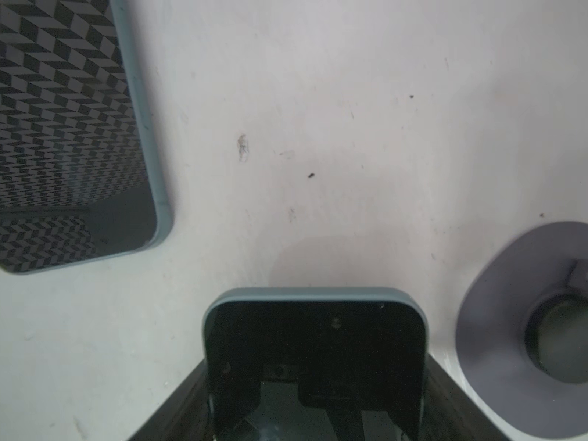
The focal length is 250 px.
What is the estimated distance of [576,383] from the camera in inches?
3.75

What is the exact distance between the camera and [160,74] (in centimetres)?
10.3

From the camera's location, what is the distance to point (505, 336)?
9.6 centimetres

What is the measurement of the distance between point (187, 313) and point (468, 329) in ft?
0.38

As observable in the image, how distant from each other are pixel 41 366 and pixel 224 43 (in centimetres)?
14.7

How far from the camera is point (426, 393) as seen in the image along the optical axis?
75 millimetres

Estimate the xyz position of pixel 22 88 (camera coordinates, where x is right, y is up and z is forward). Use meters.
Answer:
(-0.099, 0.045, 0.097)

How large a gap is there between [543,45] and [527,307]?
0.324 ft

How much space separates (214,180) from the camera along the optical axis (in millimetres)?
102

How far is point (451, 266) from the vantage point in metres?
0.10

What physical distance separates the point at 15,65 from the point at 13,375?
0.380 ft

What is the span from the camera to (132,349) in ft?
0.34

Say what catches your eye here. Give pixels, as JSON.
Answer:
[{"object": "phone", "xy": [316, 339]}]

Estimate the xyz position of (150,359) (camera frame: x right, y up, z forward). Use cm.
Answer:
(-6.1, -5.6, 10.5)

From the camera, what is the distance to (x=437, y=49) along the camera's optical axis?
98 millimetres
